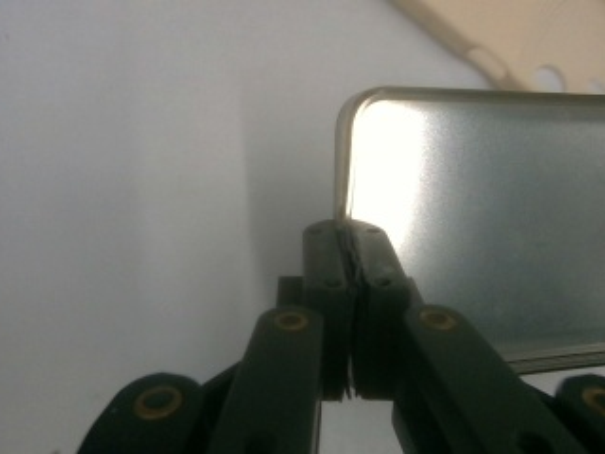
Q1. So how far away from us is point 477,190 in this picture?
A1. From where the picture was taken, point 477,190 is about 0.095 m away.

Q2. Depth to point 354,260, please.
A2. Relative to the camera, point 354,260 sits at a depth of 0.082 m.

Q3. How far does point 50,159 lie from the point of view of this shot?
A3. From the viewpoint of this photo, point 50,159 is 0.135 m away.

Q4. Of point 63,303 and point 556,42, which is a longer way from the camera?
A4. Between point 63,303 and point 556,42, the object deeper in the scene is point 556,42.

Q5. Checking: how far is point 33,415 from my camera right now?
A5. The photo places point 33,415 at a depth of 0.125 m.

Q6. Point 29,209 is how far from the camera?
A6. Point 29,209 lies at roughly 0.132 m from the camera.

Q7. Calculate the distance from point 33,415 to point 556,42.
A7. Measured in 3D, the distance from point 33,415 to point 556,42 is 0.250 m.

